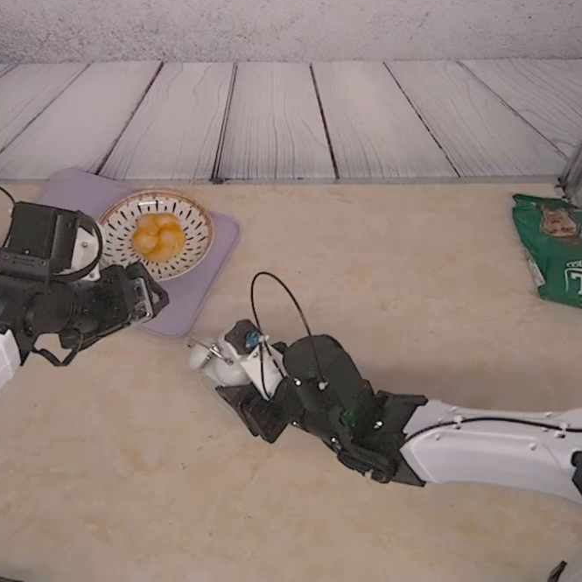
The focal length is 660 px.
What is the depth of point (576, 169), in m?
1.223
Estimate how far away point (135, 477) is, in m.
0.886
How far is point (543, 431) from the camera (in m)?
0.518
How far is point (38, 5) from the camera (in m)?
1.003
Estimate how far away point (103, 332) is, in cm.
71.1
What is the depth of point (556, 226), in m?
1.150
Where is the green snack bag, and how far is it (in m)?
(578, 259), 1.060 m
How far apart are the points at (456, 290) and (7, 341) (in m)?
0.783
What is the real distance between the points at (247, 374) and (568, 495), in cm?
35.0
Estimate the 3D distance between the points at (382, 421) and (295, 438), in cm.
27.8
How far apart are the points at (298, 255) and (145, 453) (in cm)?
41.8
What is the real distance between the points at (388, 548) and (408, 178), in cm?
67.7
